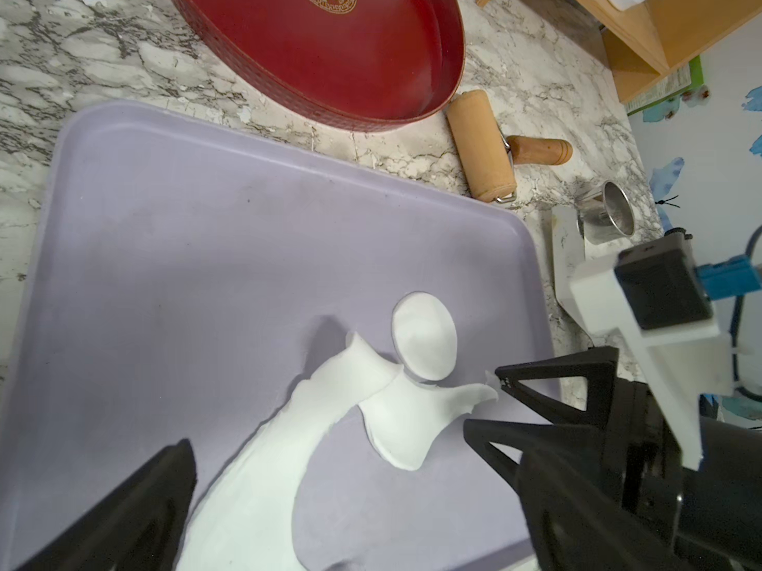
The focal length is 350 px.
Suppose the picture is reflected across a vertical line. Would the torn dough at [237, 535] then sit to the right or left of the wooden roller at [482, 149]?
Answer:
right
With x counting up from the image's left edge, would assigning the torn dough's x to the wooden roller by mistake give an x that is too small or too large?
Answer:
too small
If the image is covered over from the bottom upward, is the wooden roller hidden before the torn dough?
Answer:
no
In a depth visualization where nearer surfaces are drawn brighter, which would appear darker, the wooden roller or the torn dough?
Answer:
the wooden roller
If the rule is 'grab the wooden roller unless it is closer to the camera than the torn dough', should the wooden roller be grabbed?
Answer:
yes
